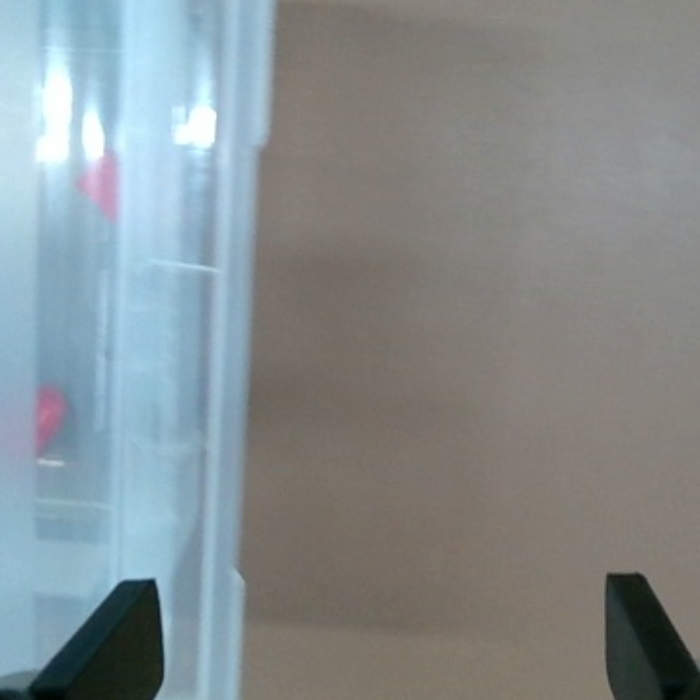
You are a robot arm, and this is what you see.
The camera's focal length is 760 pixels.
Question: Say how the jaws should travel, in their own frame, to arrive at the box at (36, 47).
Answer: left: 178 mm / up: 164 mm / forward: 218 mm

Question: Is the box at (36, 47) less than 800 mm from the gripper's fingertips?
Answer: yes

